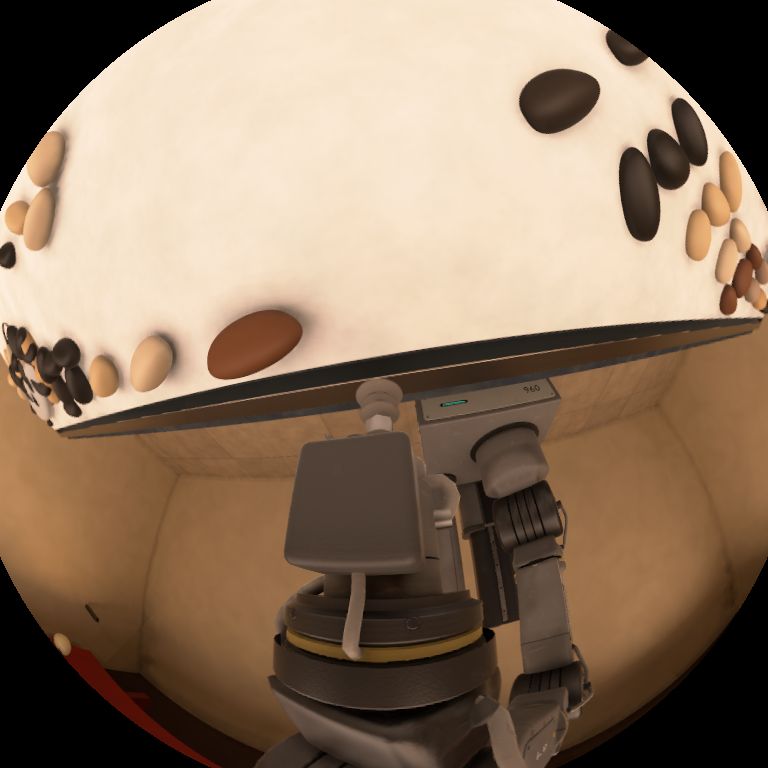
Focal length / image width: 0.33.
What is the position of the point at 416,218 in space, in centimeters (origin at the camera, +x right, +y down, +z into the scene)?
(2.9, -14.9, 19.4)

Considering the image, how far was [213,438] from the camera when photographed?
196.8 centimetres

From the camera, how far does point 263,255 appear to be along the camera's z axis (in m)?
0.21

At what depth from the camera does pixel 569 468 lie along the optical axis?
72.88 inches

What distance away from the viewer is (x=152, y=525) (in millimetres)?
1887

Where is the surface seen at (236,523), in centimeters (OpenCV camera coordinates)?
(-153.9, 145.5, 205.8)

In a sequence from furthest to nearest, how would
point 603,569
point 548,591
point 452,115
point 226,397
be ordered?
point 603,569 → point 226,397 → point 548,591 → point 452,115

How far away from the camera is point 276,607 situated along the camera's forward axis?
1.42m

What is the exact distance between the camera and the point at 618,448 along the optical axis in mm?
1785

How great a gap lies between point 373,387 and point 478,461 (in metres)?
0.43

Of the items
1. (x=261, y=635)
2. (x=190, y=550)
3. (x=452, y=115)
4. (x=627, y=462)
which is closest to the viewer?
(x=452, y=115)

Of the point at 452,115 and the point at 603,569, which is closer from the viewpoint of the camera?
the point at 452,115

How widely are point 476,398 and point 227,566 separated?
2.75 m

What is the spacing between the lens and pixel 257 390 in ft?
1.21

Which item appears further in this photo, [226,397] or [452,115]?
[226,397]

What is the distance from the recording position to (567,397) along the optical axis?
1707 millimetres

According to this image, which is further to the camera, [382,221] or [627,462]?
[627,462]

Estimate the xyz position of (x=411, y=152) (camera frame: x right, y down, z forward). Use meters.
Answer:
(0.023, -0.195, 0.150)

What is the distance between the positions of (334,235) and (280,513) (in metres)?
2.56

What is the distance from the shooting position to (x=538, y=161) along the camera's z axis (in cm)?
14.1

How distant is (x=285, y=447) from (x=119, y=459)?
2297 millimetres

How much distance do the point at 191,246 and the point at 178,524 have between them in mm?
3507

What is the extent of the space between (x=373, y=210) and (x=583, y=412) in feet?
8.40
